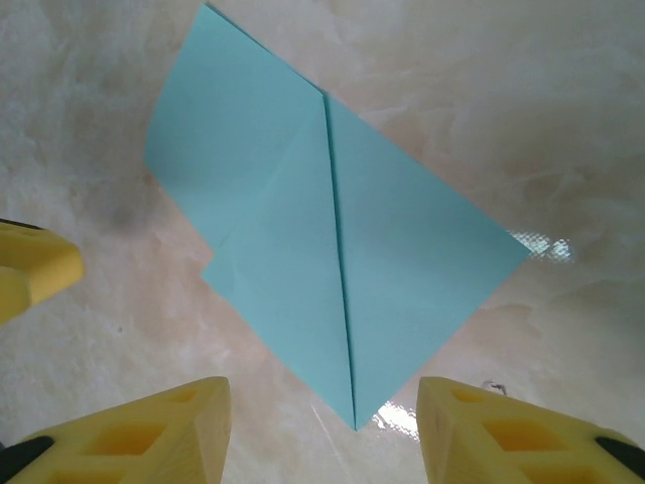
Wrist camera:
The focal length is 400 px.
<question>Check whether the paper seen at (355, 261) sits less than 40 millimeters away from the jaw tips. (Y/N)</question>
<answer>N</answer>
